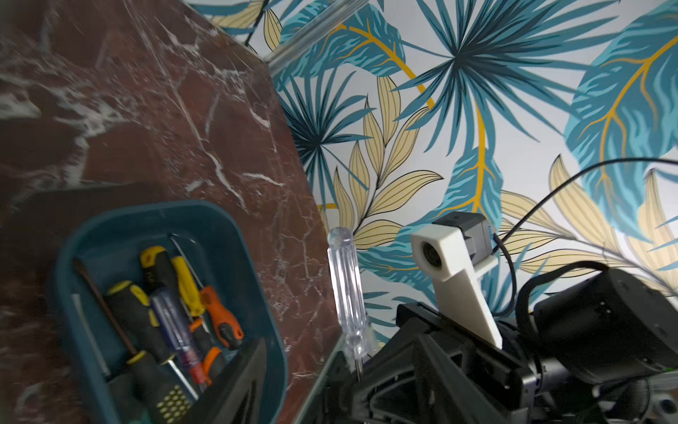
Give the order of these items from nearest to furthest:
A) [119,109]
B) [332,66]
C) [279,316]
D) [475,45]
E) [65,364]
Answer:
1. [65,364]
2. [119,109]
3. [279,316]
4. [475,45]
5. [332,66]

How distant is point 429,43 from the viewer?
23.23 inches

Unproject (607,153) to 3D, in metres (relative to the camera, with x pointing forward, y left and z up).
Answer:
(0.493, -0.561, 0.112)

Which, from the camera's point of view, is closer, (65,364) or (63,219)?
(65,364)

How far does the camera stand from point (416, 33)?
0.60m

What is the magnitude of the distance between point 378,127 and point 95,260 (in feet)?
2.00

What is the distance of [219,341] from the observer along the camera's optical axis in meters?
0.30

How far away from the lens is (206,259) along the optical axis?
317mm

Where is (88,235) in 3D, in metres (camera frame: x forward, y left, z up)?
(0.188, 0.198, -0.018)

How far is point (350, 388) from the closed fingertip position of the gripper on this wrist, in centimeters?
7.6

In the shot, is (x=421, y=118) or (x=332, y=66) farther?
(x=332, y=66)

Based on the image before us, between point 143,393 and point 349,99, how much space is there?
0.68m

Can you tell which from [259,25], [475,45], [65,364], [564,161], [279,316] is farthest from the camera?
[259,25]

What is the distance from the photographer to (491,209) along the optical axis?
580 mm

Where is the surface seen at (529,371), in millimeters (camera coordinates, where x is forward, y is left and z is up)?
(144, -116, -91)

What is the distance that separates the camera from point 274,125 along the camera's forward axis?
1.991ft

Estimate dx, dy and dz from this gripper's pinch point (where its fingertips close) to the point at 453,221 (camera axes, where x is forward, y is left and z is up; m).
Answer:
(0.074, -0.082, 0.044)

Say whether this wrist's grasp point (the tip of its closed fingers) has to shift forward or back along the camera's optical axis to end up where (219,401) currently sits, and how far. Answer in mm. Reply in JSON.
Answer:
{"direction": "back", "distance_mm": 32}

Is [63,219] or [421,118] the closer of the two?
[63,219]

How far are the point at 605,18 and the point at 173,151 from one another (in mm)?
827

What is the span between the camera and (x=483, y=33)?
549 mm

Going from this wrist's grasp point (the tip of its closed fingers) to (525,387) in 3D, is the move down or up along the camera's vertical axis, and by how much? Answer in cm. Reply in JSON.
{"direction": "down", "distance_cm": 4.5}

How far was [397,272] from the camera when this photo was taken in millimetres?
687

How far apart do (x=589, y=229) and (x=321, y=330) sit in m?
0.62

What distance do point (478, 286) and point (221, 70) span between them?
0.57 meters

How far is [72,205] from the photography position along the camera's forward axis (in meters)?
0.22

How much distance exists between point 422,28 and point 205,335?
0.74 m
